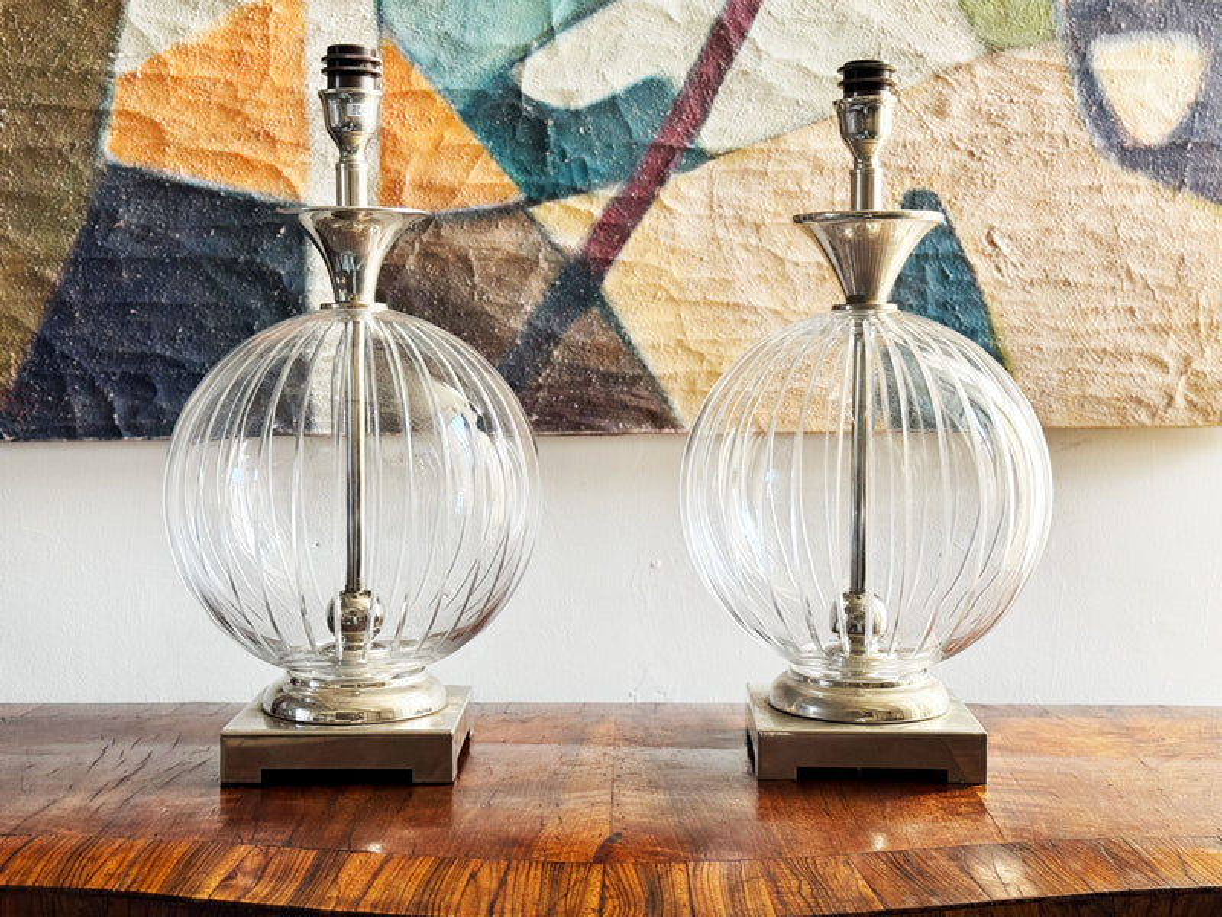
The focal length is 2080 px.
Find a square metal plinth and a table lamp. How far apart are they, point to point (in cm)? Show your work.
Square metal plinth: pixel (345, 746), depth ≈ 163.8 cm
Table lamp: pixel (349, 491), depth ≈ 166.6 cm
Gap in the image plane ≈ 20.0 cm
Depth gap = 166.6 − 163.8 = 2.8 cm
Straight-line distance = √(gap in the image plane² + depth gap²) = √(20.0² + 2.8²) = 20.2 cm
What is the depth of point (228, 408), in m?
1.652
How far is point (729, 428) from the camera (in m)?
1.708
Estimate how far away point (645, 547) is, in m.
1.972
